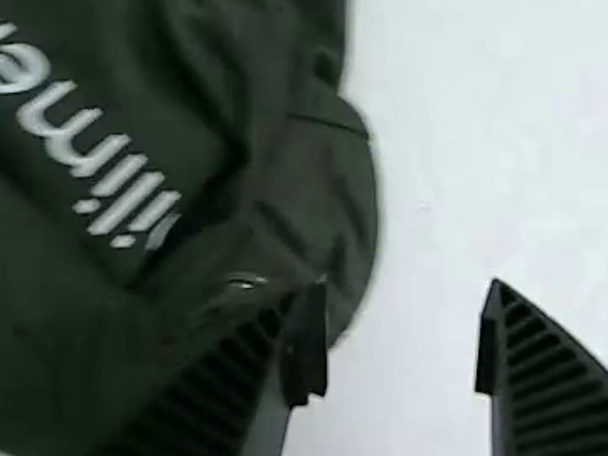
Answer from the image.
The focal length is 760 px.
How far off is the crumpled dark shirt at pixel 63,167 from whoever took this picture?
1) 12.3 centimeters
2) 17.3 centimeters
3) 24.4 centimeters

2

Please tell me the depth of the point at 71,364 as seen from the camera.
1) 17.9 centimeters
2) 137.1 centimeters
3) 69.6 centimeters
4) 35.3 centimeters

1

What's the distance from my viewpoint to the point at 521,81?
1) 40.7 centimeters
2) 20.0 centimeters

2

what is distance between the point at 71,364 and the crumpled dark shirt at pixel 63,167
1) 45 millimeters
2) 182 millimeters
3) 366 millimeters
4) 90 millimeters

1

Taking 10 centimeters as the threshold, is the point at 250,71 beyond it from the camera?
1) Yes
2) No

1

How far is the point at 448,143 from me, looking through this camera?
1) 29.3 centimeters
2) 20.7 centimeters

2

